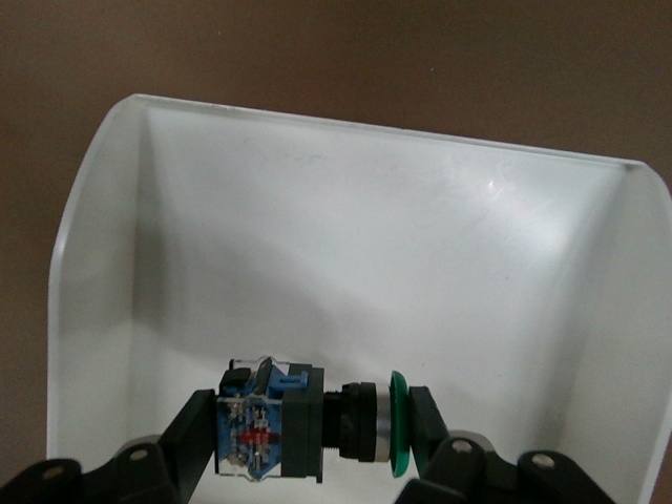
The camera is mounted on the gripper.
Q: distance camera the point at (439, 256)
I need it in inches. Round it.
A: 8 in
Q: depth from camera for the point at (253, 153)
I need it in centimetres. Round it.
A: 21 cm
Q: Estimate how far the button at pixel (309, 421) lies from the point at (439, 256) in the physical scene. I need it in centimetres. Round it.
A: 11 cm
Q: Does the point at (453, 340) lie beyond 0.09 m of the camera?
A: yes
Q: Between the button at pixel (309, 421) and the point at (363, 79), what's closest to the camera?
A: the button at pixel (309, 421)
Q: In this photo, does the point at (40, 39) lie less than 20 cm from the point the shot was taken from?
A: no
